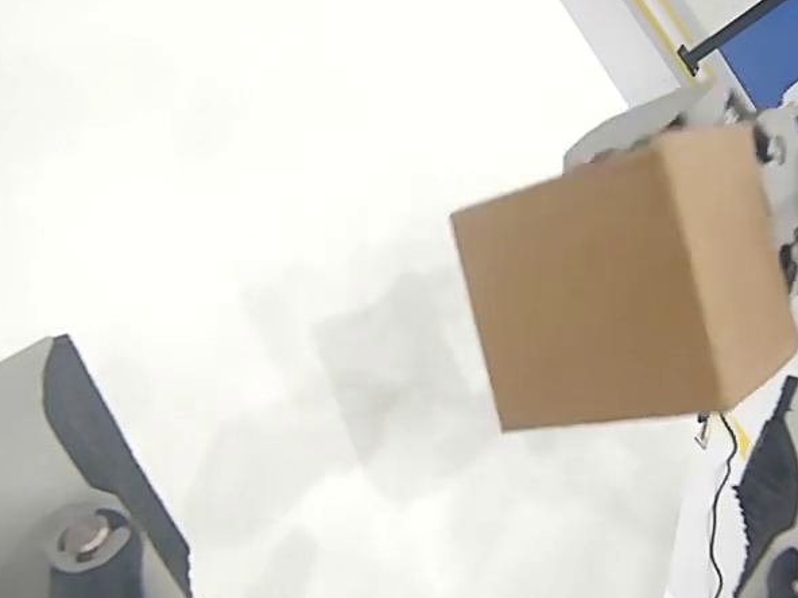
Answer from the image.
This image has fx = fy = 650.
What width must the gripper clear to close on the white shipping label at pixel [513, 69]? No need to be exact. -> white shipping label not visible
Is a carton visible? (Y/N) -> Y
